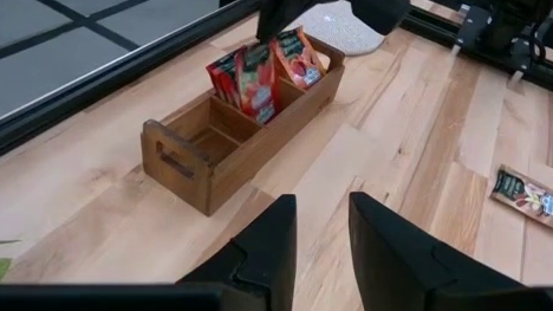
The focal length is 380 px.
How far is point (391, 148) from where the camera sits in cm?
43.9

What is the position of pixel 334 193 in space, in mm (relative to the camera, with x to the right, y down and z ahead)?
(58, 37, 376)

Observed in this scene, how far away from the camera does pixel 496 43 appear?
2.005ft

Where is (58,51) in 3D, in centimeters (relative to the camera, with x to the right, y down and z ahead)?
(-104.4, -49.9, 185.0)

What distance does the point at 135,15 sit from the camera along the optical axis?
2.199 metres

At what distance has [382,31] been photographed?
28.9 cm

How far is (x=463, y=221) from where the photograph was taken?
37.7cm

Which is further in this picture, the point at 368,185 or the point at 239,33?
the point at 239,33

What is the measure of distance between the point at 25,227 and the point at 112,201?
2.51 inches

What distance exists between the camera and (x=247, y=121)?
0.364m

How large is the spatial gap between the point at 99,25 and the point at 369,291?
7.641 feet

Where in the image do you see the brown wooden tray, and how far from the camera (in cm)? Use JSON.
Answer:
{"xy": [200, 170], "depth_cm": 30.2}

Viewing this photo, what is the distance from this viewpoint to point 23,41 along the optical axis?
6.070 ft

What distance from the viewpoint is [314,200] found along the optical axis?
366 mm

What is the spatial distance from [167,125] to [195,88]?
0.131 m

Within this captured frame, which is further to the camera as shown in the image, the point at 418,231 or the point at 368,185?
the point at 368,185

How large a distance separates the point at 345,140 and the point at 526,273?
0.714 feet

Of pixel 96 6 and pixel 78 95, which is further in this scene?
pixel 96 6
